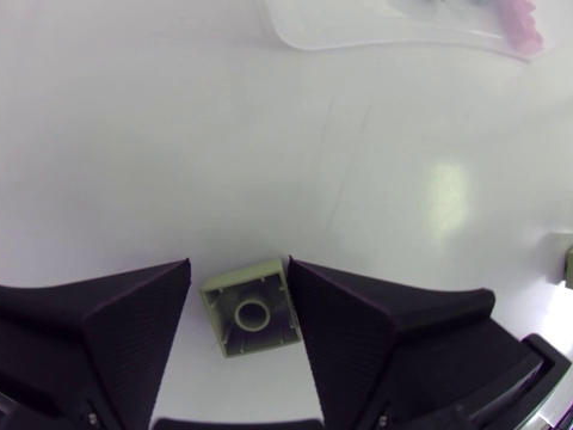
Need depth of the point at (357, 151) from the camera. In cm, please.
About 11.7 centimeters.
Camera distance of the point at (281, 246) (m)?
Depth: 0.117 meters.
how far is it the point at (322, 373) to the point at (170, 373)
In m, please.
0.089 meters
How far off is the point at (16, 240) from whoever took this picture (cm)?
It's roughly 10.7 centimeters from the lens.
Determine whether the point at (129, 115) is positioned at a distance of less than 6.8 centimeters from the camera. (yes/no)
No.
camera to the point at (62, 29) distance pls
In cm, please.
Approximately 10.3 centimeters.
